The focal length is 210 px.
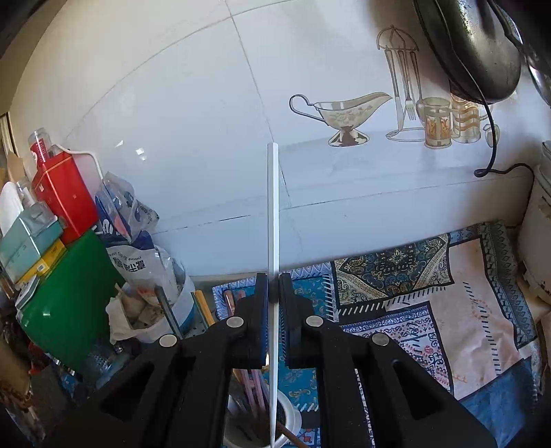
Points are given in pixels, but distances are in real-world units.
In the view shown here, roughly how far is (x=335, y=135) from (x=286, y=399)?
0.32 meters

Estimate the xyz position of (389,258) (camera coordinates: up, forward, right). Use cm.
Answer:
(-5.3, 32.8, 21.1)

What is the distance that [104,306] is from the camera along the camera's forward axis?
33.1cm

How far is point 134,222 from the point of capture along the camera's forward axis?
25.9 cm

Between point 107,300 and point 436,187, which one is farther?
point 107,300

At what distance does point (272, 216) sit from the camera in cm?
13.0

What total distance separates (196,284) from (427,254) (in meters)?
0.48

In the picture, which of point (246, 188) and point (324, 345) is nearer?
point (324, 345)

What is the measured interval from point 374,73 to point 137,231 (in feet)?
1.23

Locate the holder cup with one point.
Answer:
(293, 419)

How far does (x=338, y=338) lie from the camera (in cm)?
6.8

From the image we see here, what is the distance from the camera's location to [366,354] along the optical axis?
64 mm

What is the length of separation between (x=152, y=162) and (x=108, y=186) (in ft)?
0.28

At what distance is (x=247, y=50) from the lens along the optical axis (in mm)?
193

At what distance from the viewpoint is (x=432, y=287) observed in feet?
0.95

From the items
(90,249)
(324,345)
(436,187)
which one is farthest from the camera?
(90,249)

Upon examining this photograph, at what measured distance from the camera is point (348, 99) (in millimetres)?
216

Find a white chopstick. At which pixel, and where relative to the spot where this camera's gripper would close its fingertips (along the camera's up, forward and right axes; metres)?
[273, 214], offset (0.045, 0.001, 0.001)

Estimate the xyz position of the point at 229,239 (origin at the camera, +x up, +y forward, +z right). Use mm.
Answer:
(-21, 374, -72)
